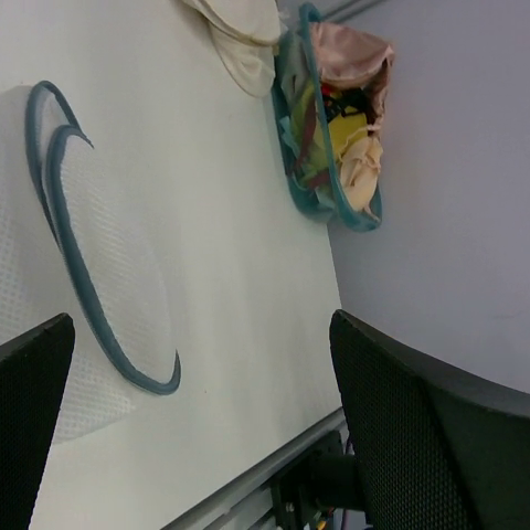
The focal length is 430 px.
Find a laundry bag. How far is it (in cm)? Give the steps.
Location: (332, 69)
Opposite edges: (274, 113), (382, 121)
Apparent size = sqrt((382 - 274)**2 + (121 - 113)**2) = 108 px
Real size ~ 17.4 cm
Distance = focal length * real size / apparent size = 430 * 17.4 / 108 = 69.3 cm
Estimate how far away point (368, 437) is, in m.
0.114
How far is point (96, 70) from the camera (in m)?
0.386
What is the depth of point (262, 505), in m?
0.460
